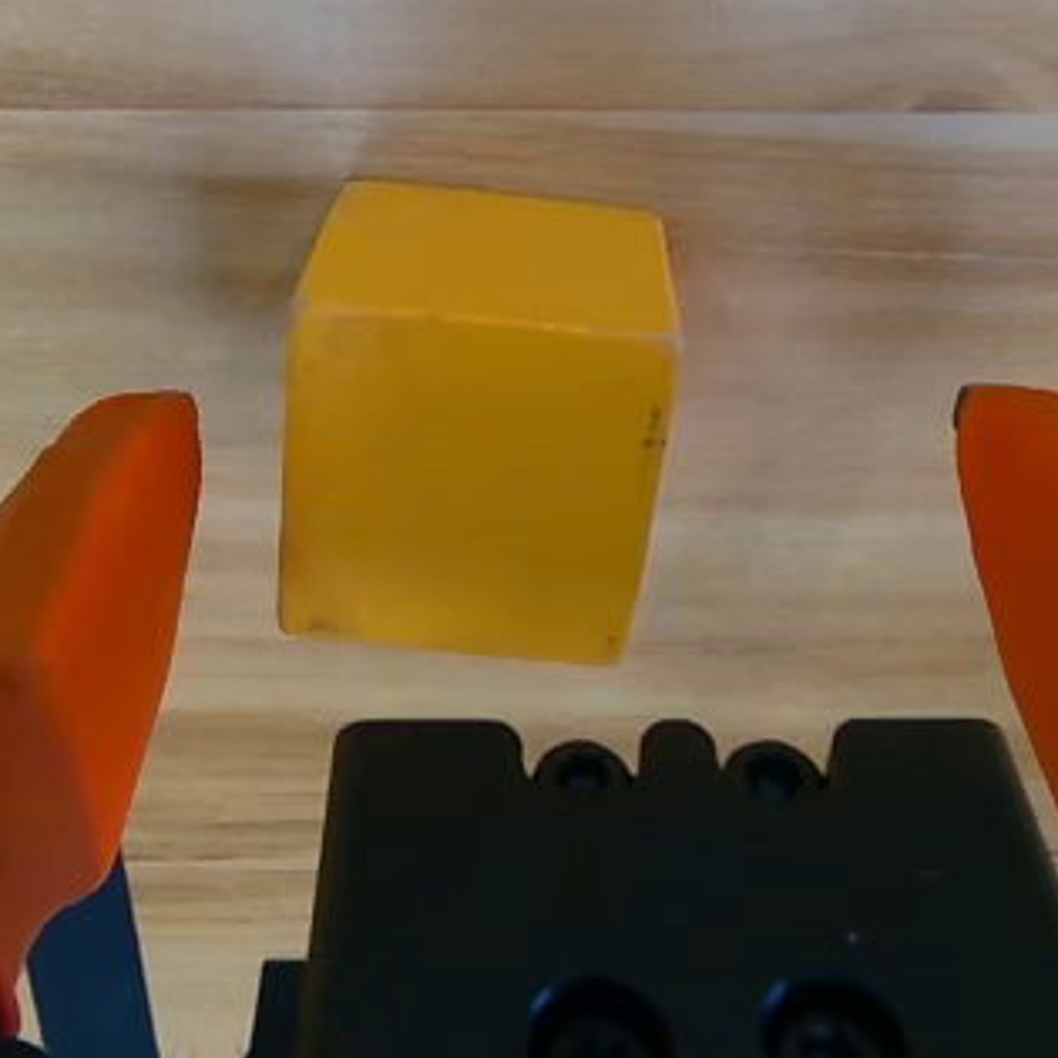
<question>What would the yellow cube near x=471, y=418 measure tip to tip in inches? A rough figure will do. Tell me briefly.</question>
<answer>2 inches end to end.</answer>
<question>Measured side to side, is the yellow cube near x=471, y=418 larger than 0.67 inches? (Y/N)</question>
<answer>Y</answer>
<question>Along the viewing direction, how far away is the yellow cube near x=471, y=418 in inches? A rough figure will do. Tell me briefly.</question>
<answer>I'd say 5 inches.</answer>
